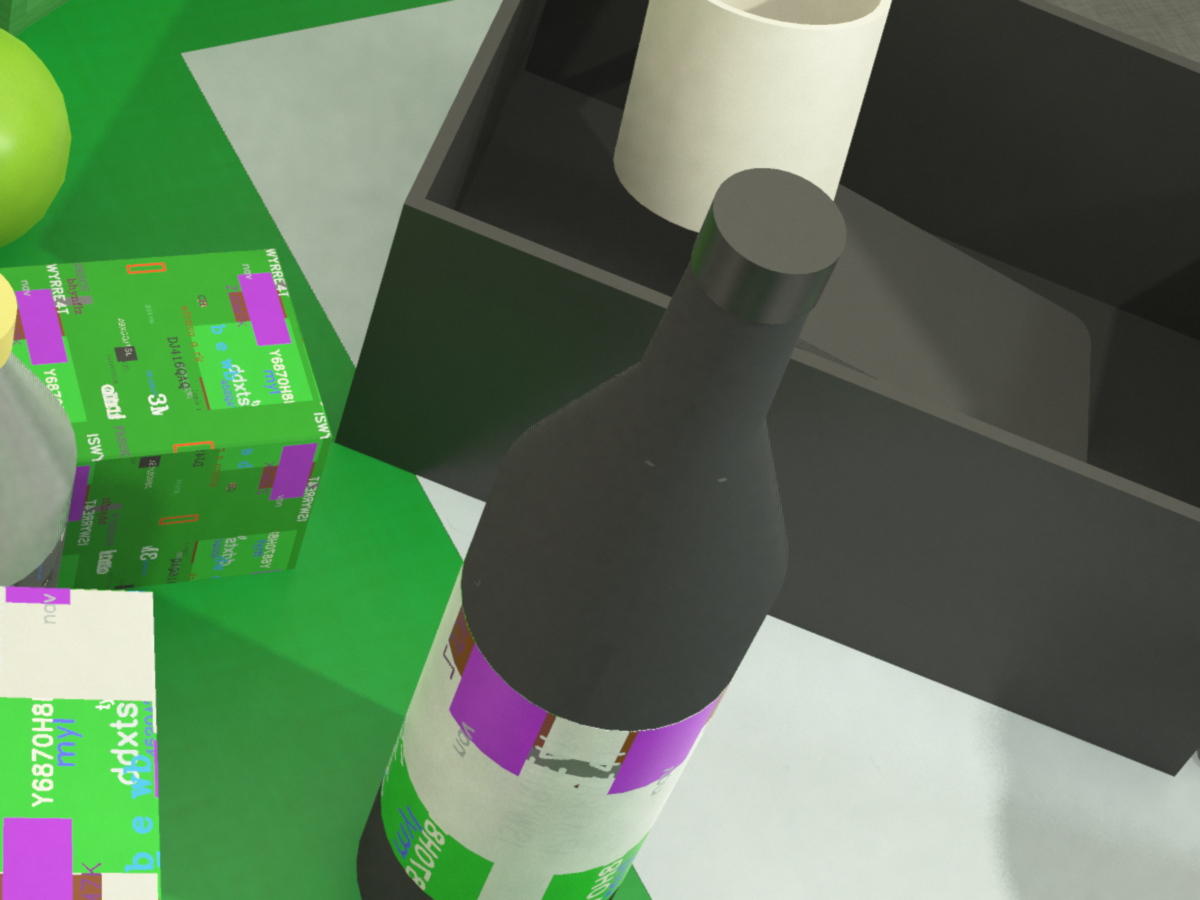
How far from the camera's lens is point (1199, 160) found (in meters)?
0.957

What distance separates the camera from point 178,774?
80.7 centimetres

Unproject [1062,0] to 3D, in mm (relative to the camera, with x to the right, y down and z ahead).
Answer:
(370, -359, 2162)

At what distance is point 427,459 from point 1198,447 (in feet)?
0.960

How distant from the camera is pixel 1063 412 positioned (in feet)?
3.115

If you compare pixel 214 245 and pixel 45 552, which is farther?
pixel 214 245

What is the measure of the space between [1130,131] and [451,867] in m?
0.387

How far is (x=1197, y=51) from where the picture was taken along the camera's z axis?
216.7cm

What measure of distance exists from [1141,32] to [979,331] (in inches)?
50.85

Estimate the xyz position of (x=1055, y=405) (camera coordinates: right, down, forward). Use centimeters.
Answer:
(16.0, -1.6, 94.9)

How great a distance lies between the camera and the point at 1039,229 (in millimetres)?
1002

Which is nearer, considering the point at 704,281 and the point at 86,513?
the point at 704,281

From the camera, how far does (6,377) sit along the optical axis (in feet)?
2.189

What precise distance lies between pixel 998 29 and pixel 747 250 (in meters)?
0.397

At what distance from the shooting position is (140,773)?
0.616 metres

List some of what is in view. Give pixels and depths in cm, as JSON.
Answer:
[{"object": "bottle", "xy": [609, 586], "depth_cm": 63.8}]

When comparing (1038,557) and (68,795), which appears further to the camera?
(1038,557)

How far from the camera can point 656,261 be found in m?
0.975
